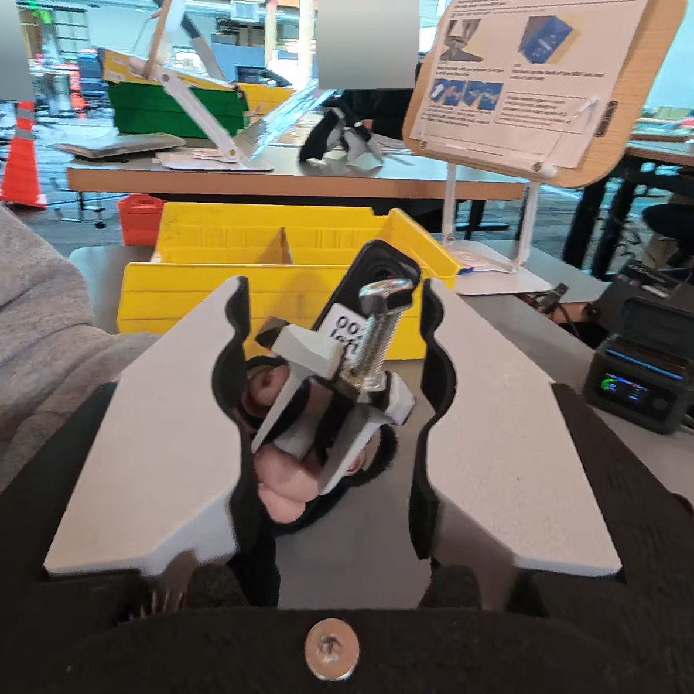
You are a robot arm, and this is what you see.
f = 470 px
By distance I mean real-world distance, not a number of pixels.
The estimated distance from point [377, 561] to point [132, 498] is 23.3 cm.
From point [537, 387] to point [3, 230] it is 38.5 cm.
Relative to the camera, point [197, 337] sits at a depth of 10.6 cm.
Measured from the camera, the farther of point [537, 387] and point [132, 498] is point [537, 387].
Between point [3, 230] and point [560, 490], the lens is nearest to point [560, 490].
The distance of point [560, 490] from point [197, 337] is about 7.7 cm.
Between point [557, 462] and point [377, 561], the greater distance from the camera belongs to point [377, 561].
